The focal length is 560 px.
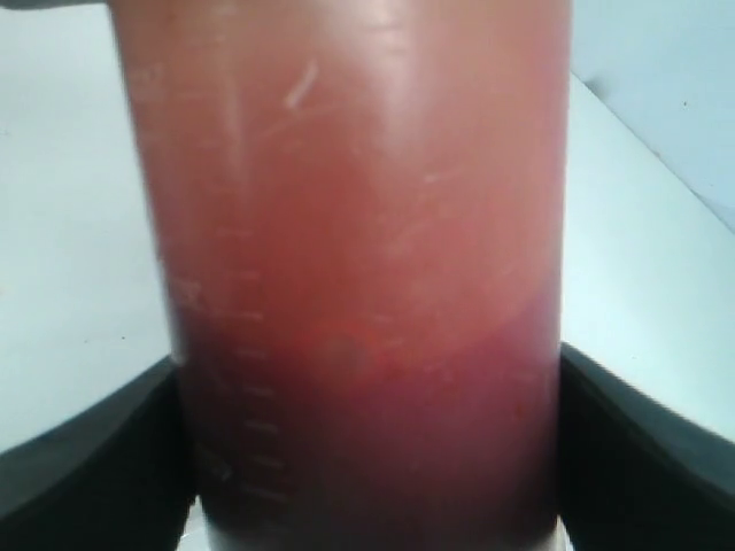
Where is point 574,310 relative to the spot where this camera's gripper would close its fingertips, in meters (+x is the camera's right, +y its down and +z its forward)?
(0.146, 0.007, 0.282)

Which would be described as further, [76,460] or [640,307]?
[640,307]

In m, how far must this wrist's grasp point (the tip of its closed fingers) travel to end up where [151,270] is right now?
0.33

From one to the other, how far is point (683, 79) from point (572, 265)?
0.634 ft

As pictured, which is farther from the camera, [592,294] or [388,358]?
[592,294]

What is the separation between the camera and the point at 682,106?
485 mm

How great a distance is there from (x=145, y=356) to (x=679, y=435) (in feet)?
1.10

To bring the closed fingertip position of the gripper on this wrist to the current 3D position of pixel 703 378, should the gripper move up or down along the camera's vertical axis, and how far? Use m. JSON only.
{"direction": "down", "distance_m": 0.048}

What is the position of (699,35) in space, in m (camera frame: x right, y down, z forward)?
(0.261, -0.171, 0.448)

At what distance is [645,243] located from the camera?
0.45 m

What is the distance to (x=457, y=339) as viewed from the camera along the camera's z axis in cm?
8.0

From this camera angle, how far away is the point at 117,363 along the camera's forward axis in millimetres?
353

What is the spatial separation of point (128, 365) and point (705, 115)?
1.545 ft

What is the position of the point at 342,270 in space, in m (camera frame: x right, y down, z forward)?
(-0.003, 0.002, 0.074)

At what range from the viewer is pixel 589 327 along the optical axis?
1.286 feet

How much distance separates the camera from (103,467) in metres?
0.08

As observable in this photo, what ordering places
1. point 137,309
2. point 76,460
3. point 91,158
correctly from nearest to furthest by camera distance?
point 76,460
point 137,309
point 91,158

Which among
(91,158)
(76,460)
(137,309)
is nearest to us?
(76,460)

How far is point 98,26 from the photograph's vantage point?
2.188 feet

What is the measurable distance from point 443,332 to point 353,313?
0.01 meters

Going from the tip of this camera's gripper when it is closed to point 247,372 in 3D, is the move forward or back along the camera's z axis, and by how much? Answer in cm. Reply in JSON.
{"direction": "back", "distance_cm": 4.1}

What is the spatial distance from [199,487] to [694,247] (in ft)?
1.50

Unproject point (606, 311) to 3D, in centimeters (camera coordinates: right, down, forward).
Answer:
(17.0, 4.2, 40.3)

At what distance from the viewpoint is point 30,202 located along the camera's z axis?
0.45 metres

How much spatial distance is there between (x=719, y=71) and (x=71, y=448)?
19.75 inches

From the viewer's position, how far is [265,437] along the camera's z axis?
8.2 centimetres

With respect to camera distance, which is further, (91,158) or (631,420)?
(91,158)
